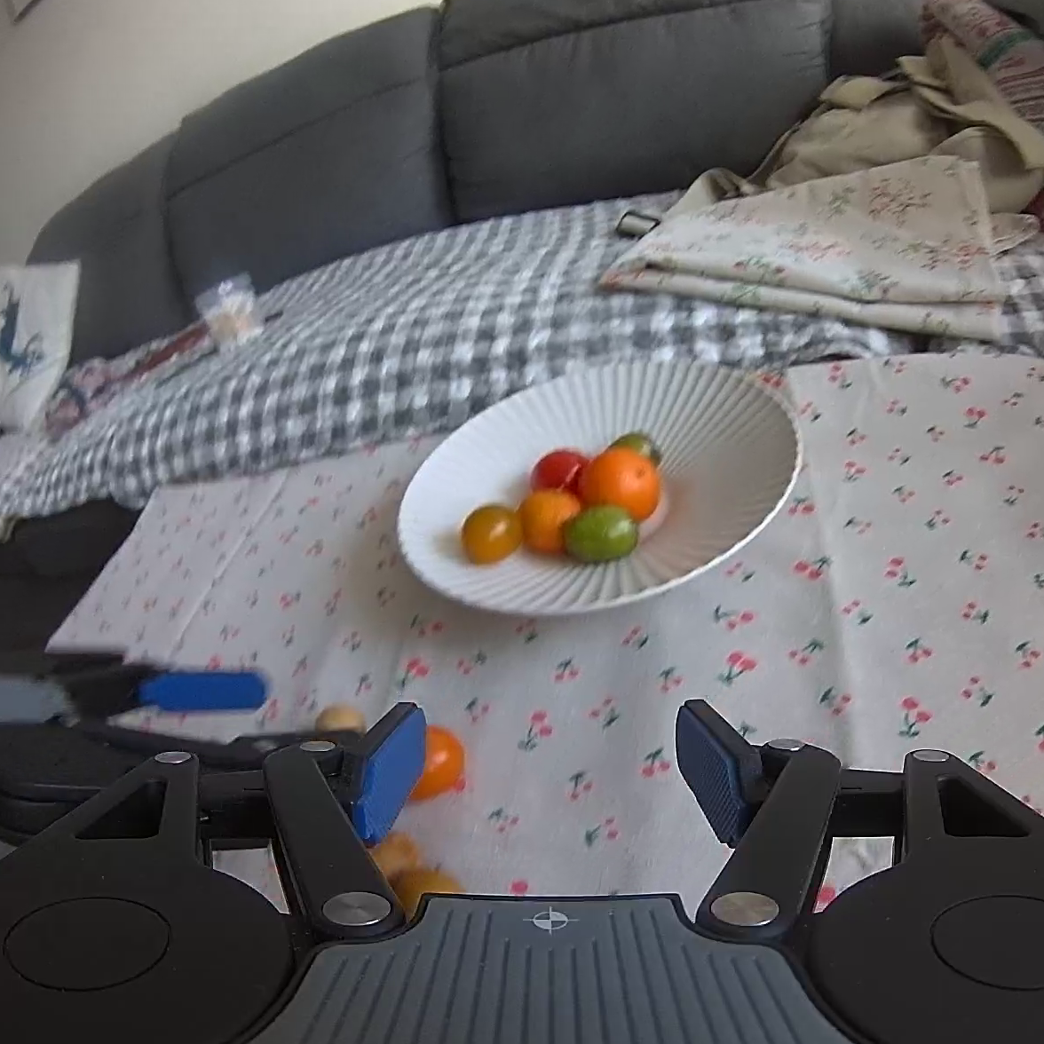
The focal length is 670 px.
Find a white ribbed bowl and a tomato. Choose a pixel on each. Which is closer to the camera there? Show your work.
White ribbed bowl: at (726, 437), depth ≈ 35.5 cm
Tomato: at (494, 529), depth ≈ 32.1 cm
Compare the depths: 32.1 < 35.5
Closer: tomato
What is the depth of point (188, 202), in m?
0.995
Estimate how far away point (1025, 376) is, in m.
0.325
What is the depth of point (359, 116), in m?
0.865
